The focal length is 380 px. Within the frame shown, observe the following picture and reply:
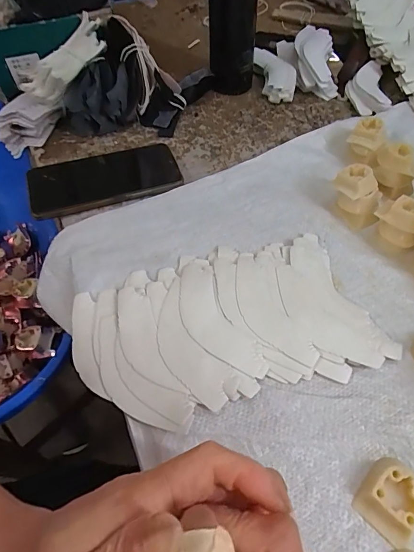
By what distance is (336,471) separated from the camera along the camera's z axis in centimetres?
27.6

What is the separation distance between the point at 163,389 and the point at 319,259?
7.49 inches

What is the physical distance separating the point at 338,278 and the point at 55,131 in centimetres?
39.4

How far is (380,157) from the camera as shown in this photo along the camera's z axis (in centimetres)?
40.9

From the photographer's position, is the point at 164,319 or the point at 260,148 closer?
the point at 164,319

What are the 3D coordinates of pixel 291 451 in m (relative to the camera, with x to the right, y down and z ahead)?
(0.062, 0.126, 0.283)

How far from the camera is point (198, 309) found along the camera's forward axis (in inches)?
13.18

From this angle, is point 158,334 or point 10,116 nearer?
point 158,334

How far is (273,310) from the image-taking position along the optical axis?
33.3cm

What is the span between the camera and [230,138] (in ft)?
1.60

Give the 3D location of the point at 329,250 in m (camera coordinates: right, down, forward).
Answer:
(0.126, -0.027, 0.378)

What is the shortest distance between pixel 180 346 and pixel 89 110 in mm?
313

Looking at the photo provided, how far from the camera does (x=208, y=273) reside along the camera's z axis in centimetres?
35.9

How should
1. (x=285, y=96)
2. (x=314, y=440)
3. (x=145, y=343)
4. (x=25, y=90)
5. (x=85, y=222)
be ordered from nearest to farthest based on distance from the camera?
(x=314, y=440), (x=145, y=343), (x=85, y=222), (x=25, y=90), (x=285, y=96)

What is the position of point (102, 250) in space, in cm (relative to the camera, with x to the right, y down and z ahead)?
(-10.3, -2.7, 38.4)

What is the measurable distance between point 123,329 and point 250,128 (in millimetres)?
326

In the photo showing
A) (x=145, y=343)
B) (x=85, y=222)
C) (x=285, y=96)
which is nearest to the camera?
(x=145, y=343)

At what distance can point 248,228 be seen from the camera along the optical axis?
1.305 feet

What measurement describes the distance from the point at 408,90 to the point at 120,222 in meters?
0.45

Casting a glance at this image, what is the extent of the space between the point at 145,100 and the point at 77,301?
0.29 m

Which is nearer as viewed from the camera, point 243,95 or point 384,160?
point 384,160

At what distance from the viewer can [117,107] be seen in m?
0.47

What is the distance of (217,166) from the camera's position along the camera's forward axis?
45.5cm
